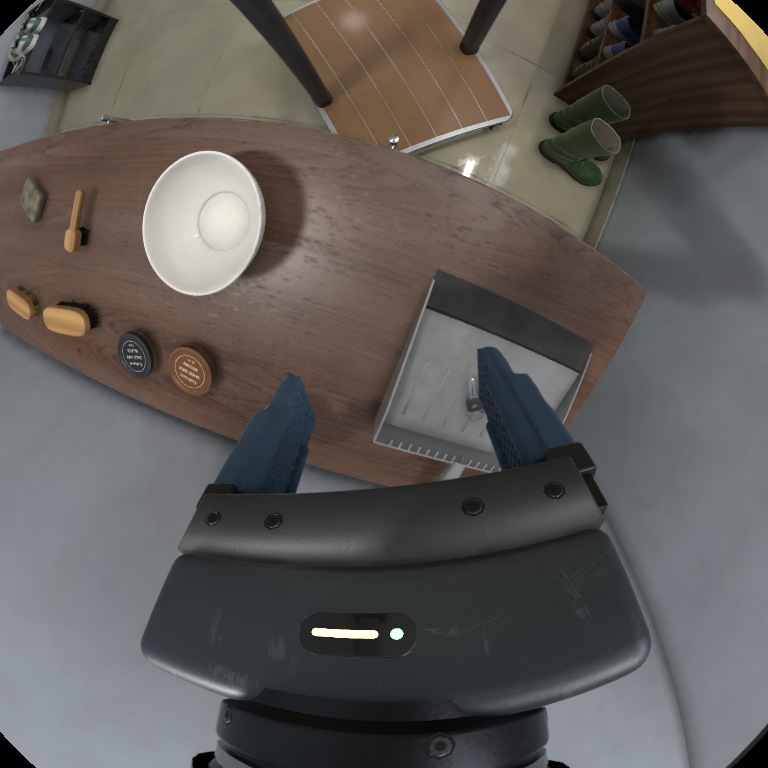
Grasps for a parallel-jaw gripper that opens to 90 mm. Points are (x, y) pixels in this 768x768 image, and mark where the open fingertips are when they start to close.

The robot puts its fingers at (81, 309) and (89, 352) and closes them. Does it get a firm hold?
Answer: No

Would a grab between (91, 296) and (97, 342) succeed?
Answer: No

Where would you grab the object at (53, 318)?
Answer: [[70, 290], [79, 338]]

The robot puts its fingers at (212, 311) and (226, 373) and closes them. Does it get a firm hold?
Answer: No

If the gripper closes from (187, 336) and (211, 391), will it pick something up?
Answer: Yes

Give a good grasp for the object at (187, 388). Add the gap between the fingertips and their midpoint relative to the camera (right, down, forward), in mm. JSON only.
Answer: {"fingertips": [[177, 341], [215, 389]], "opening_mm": 90, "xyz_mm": [-266, -26, 387]}

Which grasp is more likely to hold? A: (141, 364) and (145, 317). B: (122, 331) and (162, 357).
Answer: B

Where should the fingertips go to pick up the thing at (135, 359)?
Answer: [[127, 326], [155, 375]]

